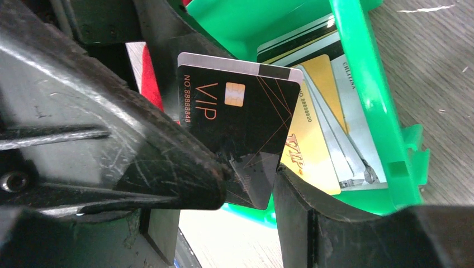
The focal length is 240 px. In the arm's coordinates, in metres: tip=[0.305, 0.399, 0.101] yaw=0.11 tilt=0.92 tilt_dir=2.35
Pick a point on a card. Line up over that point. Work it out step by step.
Card: at (239, 94)
Spot straight below the gripper: (291, 142)
Gap right in the picture ≈ 0.029 m, ignoring height (the point only appears left of the landing spot because of the viewpoint)
Gap up in the picture ≈ 0.045 m
Picture right, in the arm's axes = (cos(yaw), sin(yaw)) = (cos(0.11), sin(0.11)) = (0.994, 0.110)
Picture up, in the arm's axes = (-sin(yaw), cos(yaw)) = (-0.110, 0.994)
Move = gap right × picture right + gap up × picture up = 0.029 × (0.994, 0.110) + 0.045 × (-0.110, 0.994) = (0.024, 0.048) m
Target = tip + move = (0.305, 0.399) + (0.024, 0.048) = (0.329, 0.447) m
Distance to move = √(0.024² + 0.048²) = 0.054 m
Lined up to begin with (within 0.02 m)? 0.054 ≥ 0.02, so no
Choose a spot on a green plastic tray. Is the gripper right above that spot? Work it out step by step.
Green plastic tray: at (244, 22)
Spot straight below the gripper: (291, 142)
Gap right in the picture ≈ -0.021 m
Gap up in the picture ≈ 0.095 m
Picture right, in the arm's axes = (cos(yaw), sin(yaw)) = (cos(0.11), sin(0.11)) = (0.994, 0.110)
Picture up, in the arm's axes = (-sin(yaw), cos(yaw)) = (-0.110, 0.994)
Move = gap right × picture right + gap up × picture up = -0.021 × (0.994, 0.110) + 0.095 × (-0.110, 0.994) = (-0.031, 0.092) m
Target = tip + move = (0.305, 0.399) + (-0.031, 0.092) = (0.274, 0.491) m
Distance to move = √((-0.031)² + 0.092²) = 0.097 m
Lined up (within 0.02 m)? 0.097 ≥ 0.02, so no
